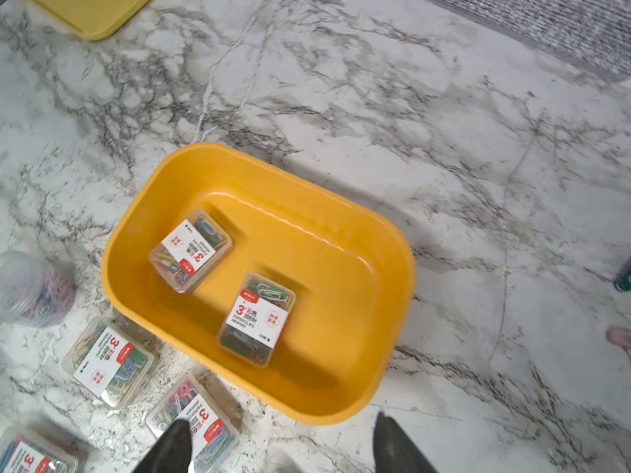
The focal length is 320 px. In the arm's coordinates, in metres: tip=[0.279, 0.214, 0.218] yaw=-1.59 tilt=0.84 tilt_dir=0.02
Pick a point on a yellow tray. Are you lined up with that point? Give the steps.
Yellow tray: at (306, 237)
Where the gripper would land if lowered vertically: (292, 411)
Offset right in the picture ≈ 0.013 m
Offset up in the picture ≈ 0.152 m
Picture right, in the arm's axes = (cos(yaw), sin(yaw)) = (cos(-1.59), sin(-1.59)) = (-0.019, -1.000)
Picture up, in the arm's axes = (-sin(yaw), cos(yaw)) = (1.000, -0.019)
Move = offset right × picture right + offset up × picture up = 0.013 × (-0.019, -1.000) + 0.152 × (1.000, -0.019) = (0.152, -0.016) m
Goal = tip + move = (0.279, 0.214) + (0.152, -0.016) = (0.431, 0.198) m
Distance to move = √(0.152² + (-0.016)²) = 0.153 m
Lined up (within 0.02 m)? 0.153 ≥ 0.02, so no
